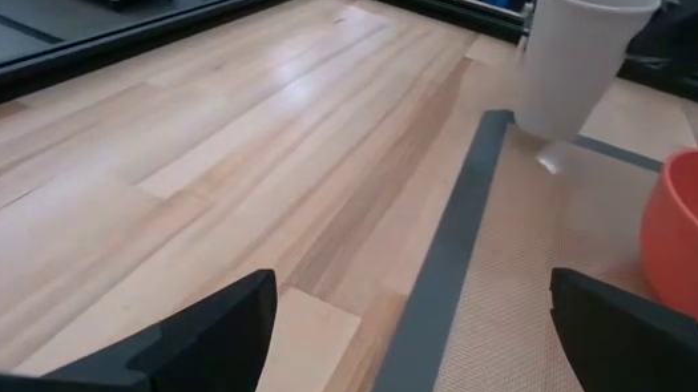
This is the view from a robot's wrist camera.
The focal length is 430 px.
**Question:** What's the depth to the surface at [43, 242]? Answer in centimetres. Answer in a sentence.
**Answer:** Relative to the camera, the surface at [43, 242] sits at a depth of 22.5 centimetres.

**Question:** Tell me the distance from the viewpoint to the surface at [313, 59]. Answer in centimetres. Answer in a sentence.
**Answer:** Seen from the camera, the surface at [313, 59] lies at a depth of 45.4 centimetres.

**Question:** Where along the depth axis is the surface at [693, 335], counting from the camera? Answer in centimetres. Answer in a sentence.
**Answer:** The camera sees the surface at [693, 335] at a depth of 6.5 centimetres.

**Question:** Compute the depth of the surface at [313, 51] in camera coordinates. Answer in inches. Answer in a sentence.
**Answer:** The surface at [313, 51] appears at a camera distance of 18.5 inches.

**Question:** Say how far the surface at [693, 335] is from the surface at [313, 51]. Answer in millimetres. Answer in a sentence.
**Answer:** The actual distance between the surface at [693, 335] and the surface at [313, 51] is close to 452 millimetres.

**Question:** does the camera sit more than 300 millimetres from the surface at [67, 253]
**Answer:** No

